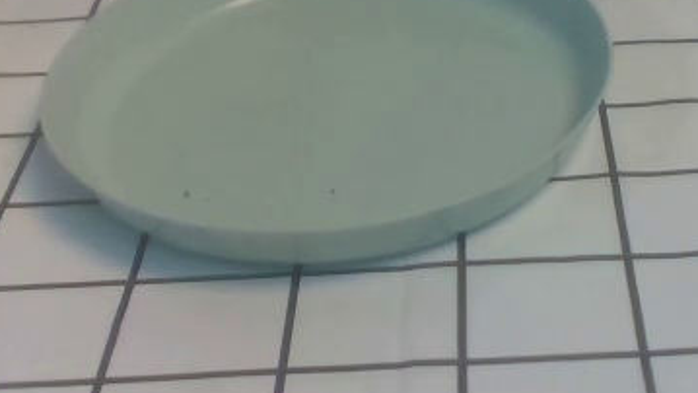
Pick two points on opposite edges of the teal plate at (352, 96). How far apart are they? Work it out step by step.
Actual size ≈ 18.8 cm
Edge pixels: (41, 99), (597, 99)
Size in pixels = 597 − 41 = 556 px
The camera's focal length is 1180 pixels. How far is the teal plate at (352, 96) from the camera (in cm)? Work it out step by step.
Distance = focal length × actual size / size in pixels = 1180 × 18.8 / 556 = 39.9 cm
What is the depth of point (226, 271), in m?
0.36
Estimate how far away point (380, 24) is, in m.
0.46
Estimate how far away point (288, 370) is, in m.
0.33
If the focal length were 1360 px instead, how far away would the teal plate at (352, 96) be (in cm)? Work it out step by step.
Distance = focal length × actual size / size in pixels = 1360 × 18.8 / 556 = 46.0 cm
